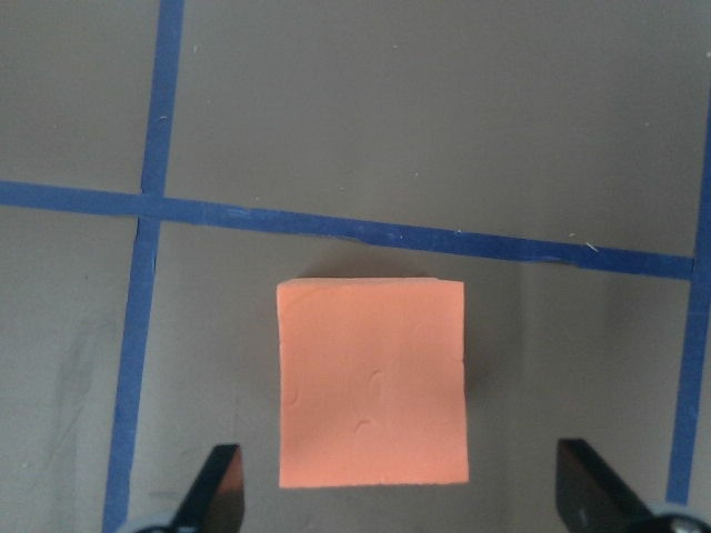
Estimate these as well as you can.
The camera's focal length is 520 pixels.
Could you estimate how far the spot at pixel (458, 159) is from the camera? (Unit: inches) 8.5 inches
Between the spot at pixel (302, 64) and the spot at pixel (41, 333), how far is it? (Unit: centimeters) 15.4 centimeters
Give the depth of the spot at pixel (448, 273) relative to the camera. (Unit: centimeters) 21.5 centimeters
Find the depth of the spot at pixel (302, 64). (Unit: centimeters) 21.2 centimeters
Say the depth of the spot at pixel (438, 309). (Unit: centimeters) 15.8 centimeters
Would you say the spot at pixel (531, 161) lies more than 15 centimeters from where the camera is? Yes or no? yes
